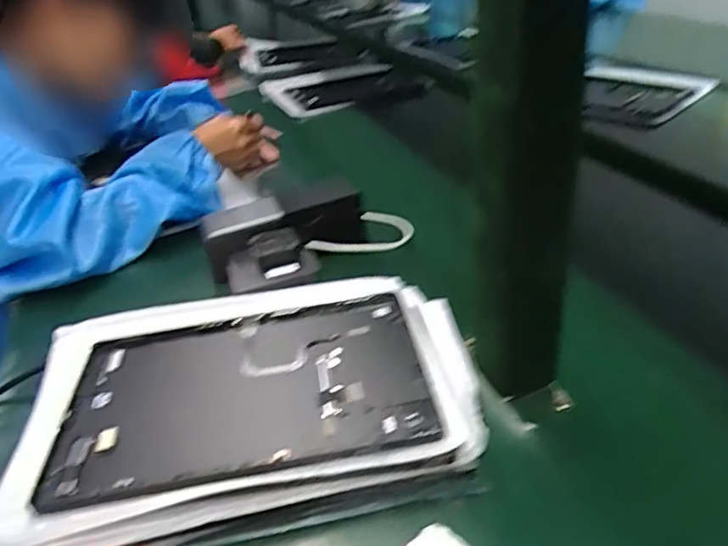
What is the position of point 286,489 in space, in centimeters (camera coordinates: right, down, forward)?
(-4.4, 12.4, 33.2)

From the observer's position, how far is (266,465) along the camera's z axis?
34.1 centimetres

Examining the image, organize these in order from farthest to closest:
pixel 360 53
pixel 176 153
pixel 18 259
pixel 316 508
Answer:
pixel 360 53 → pixel 176 153 → pixel 18 259 → pixel 316 508

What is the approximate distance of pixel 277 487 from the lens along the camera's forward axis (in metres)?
0.333

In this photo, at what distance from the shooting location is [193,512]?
0.328 meters

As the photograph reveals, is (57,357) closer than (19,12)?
Yes

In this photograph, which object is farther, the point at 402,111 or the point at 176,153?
the point at 402,111

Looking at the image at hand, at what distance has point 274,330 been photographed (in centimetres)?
45.6

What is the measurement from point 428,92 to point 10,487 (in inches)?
37.85

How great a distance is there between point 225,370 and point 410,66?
0.949 m

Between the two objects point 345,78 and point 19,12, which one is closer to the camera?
point 19,12

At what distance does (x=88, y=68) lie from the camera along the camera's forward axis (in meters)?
0.760

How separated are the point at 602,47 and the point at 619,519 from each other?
1663mm

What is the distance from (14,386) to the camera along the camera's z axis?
0.464m

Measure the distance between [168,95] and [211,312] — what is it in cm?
50.6

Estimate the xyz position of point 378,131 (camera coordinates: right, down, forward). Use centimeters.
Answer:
(2.7, -27.6, 113.7)

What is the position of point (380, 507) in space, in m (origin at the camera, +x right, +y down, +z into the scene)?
(0.009, 0.133, 0.330)

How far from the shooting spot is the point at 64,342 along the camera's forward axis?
468 millimetres

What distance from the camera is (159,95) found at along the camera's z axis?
2.819ft

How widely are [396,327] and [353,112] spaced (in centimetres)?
74.2

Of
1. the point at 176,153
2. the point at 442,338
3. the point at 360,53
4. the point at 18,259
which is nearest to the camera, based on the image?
the point at 442,338

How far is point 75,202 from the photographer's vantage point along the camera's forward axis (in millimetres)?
610

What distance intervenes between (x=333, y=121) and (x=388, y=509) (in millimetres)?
872
